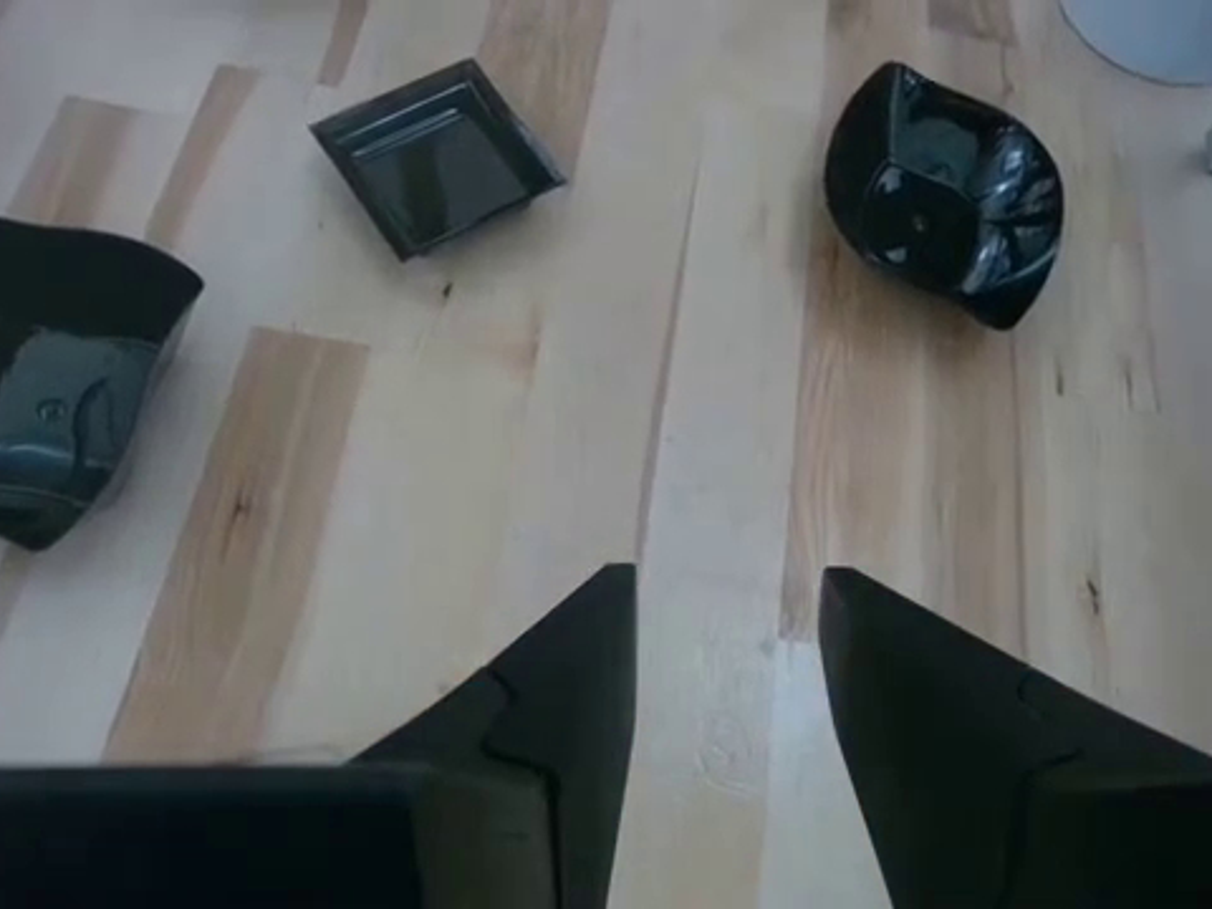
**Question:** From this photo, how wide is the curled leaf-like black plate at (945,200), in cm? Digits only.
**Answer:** 8.5

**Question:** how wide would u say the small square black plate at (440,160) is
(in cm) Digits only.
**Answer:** 6.1

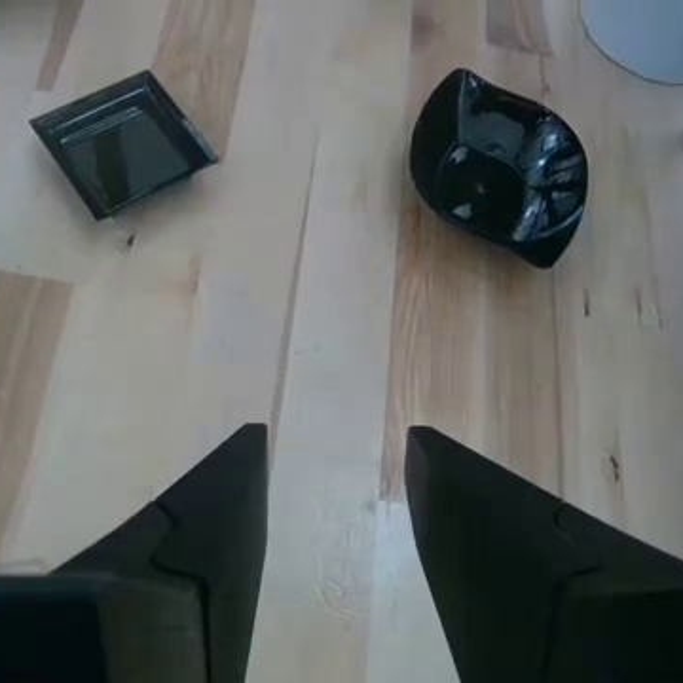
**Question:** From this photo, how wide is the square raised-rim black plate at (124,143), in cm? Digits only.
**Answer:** 6.1

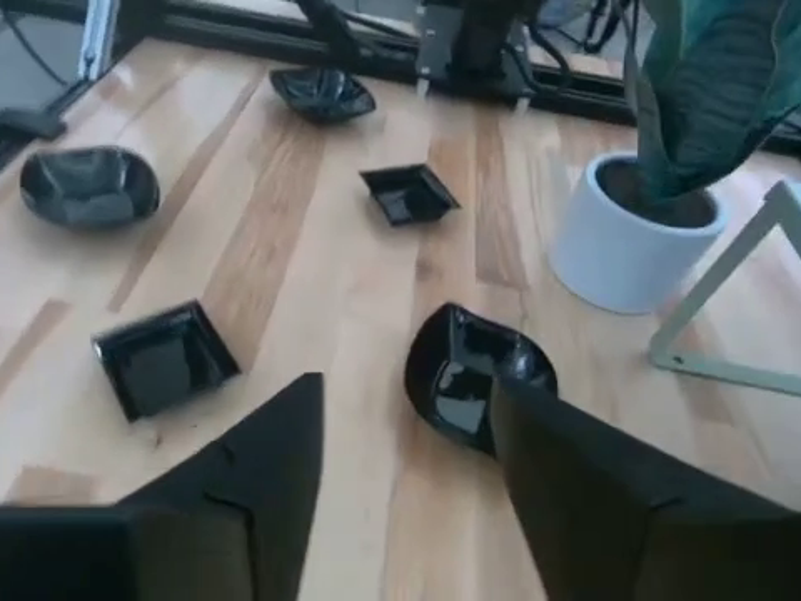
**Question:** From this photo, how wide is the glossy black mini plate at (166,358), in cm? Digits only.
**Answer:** 6.1

